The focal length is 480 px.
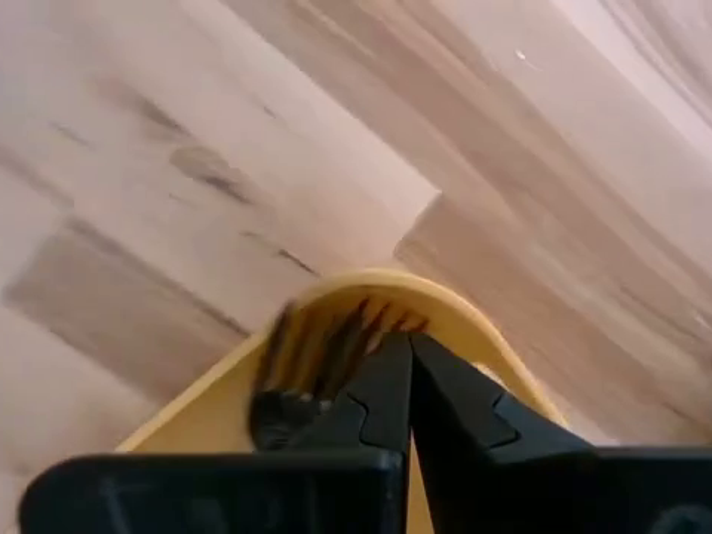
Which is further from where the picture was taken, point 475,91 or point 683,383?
point 683,383

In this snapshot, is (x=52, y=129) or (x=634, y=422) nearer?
(x=52, y=129)

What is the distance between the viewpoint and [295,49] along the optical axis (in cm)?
18.0

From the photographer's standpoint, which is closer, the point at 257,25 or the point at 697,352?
the point at 257,25

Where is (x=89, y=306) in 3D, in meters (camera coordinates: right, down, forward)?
(-0.098, 0.014, 0.178)

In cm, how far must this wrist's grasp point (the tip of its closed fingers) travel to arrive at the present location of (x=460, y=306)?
9.0

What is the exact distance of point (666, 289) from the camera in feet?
0.673

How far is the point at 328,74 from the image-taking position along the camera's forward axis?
0.597 ft

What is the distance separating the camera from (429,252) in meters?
0.192

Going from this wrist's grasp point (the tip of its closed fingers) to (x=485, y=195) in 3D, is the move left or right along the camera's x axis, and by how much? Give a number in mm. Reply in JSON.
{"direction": "right", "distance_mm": 39}

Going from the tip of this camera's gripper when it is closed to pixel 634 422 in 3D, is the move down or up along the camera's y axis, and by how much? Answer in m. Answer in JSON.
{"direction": "down", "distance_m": 0.050}

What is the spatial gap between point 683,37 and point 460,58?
0.324ft

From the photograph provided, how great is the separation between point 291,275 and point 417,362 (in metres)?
0.106

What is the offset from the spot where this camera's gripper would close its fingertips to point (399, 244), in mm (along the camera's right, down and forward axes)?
(4, -28, 81)

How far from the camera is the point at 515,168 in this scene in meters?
0.193

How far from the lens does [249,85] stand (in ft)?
0.587

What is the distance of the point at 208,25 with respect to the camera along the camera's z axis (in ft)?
0.576

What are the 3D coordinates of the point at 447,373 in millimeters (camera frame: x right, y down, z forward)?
(16, 18, 81)

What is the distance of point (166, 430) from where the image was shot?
0.181 meters

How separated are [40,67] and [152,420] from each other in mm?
133

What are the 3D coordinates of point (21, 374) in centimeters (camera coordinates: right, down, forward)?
(-12.2, 3.9, 17.6)

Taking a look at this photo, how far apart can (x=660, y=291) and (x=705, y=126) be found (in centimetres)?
7.4

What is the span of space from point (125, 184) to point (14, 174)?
0.038 metres

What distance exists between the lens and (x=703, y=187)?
204 millimetres

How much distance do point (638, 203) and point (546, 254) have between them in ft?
0.153
